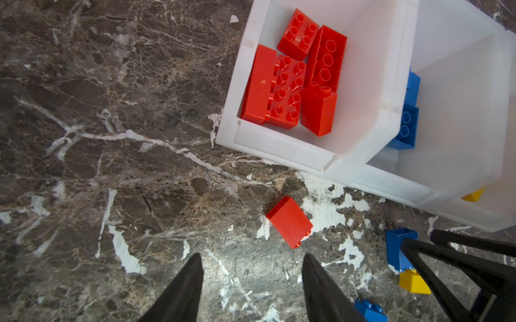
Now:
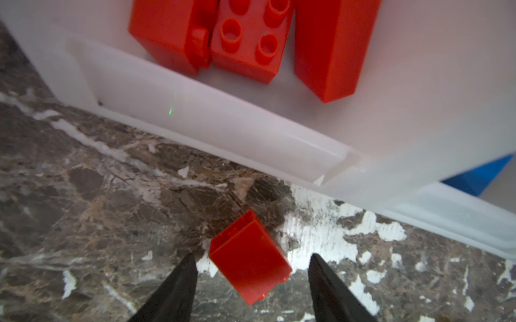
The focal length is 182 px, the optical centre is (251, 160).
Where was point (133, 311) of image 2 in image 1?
[222, 266]
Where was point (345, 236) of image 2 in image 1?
[337, 209]
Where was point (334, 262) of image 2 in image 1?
[333, 226]
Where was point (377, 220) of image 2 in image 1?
[353, 199]
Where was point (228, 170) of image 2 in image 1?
[272, 174]
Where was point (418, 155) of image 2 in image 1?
[356, 152]
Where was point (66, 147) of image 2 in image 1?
[190, 167]
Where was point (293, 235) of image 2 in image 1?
[309, 210]
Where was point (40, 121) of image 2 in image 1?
[179, 154]
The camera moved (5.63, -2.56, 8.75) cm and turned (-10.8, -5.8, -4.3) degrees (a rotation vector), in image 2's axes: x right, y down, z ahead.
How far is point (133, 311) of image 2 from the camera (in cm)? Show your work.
In image 1: (222, 266)
Lens distortion: small, but non-square pixels can throw off triangulation
Depth ≈ 11.1 cm
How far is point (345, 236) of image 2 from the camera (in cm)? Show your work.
In image 1: (337, 209)
Lens distortion: small
With the camera's turn undone = (337, 209) rotated by (10.8, 5.8, 4.3) degrees = (354, 182)
Shift in y = 182 - 236 = -54 px
Pixels from centre = 182 - 160 = 22 px
Depth = (focal length * move down - pixels from centre * move ahead) / shift = (182 * (-2.56) - 22 * 8.75) / (-54) = (-465.92 - 192.5) / (-54) = -658.42 / (-54) = 12.2 cm
